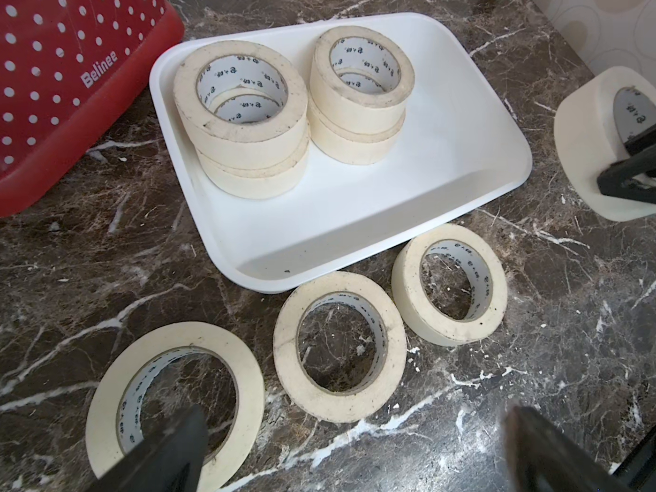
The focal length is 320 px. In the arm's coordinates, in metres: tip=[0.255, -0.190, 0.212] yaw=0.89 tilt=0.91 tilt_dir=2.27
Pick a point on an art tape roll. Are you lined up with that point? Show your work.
Art tape roll: at (350, 289)
Where the gripper would land if lowered vertically: (304, 404)
Error right in the picture: about 0.036 m
Error up in the picture: about 0.087 m
Picture right, in the arm's axes = (cos(yaw), sin(yaw)) = (cos(0.89), sin(0.89)) = (0.629, 0.777)
Picture up, in the arm's axes = (-sin(yaw), cos(yaw)) = (-0.777, 0.629)
Move = error right * picture right + error up * picture up = 0.036 * (0.629, 0.777) + 0.087 * (-0.777, 0.629) = (-0.045, 0.083) m
Target = tip + move = (0.255, -0.190) + (-0.045, 0.083) = (0.210, -0.107) m
Distance to move = sqrt((-0.045)^2 + 0.083^2) = 0.094 m
Lined up (within 0.02 m)? 0.094 >= 0.02, so no
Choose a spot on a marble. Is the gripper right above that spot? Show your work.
Marble: at (37, 289)
Where the gripper would land if lowered vertically: (304, 404)
Error right in the picture: about -0.225 m
Error up in the picture: about 0.082 m
Picture right, in the arm's axes = (cos(yaw), sin(yaw)) = (cos(0.89), sin(0.89)) = (0.629, 0.777)
Picture up, in the arm's axes = (-sin(yaw), cos(yaw)) = (-0.777, 0.629)
Move = error right * picture right + error up * picture up = -0.225 * (0.629, 0.777) + 0.082 * (-0.777, 0.629) = (-0.205, -0.123) m
Target = tip + move = (0.255, -0.190) + (-0.205, -0.123) = (0.050, -0.313) m
Distance to move = sqrt((-0.205)^2 + (-0.123)^2) = 0.239 m
Lined up (within 0.02 m)? 0.239 >= 0.02, so no
